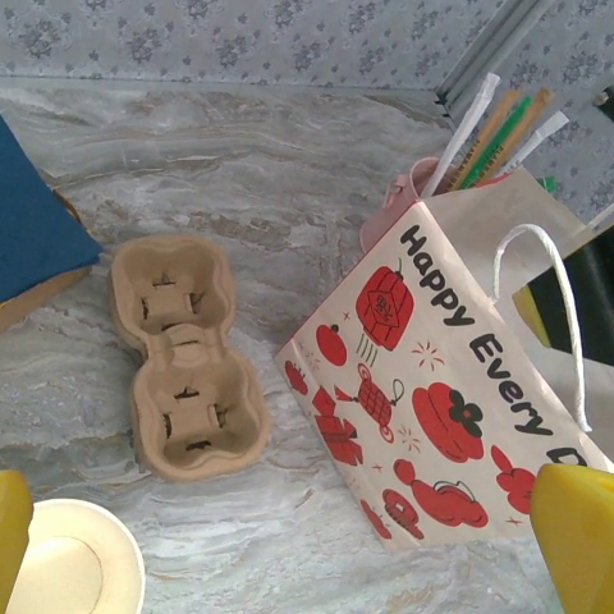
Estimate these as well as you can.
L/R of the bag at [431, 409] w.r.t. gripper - right
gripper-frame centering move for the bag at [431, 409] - 4.0 inches right, 5.2 inches down
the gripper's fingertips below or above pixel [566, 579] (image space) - above
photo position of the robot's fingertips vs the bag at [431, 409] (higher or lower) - lower
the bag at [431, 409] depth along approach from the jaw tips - 8.0 inches
